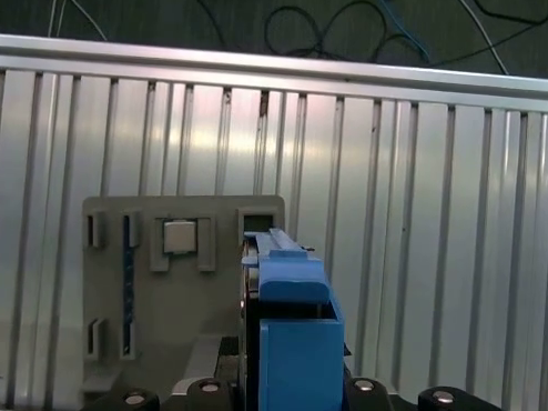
Question: How far is the spot at pixel (354,124) from where the picture was taken?
Answer: 46.9 cm

Question: Depth estimate for the spot at pixel (220,264), please.
Answer: 45.2 cm

Question: Please tell me the depth of the spot at pixel (22,241) as seen from the camera.
Answer: 45.0 cm

Question: What's the range from the camera to the spot at pixel (426,331)?
Answer: 47.5 cm

Question: Depth estimate for the spot at pixel (52,286), please.
Answer: 44.9 cm

Question: Along the viewing direction, how far away is the spot at pixel (475,256)?
Answer: 47.8 cm

Question: Work out how far the spot at pixel (523,269) is from the camera's viewpoint.
Answer: 48.2 cm

Question: Distance from the spot at pixel (220,264) to the spot at pixel (354,124)?
Answer: 20.3 cm

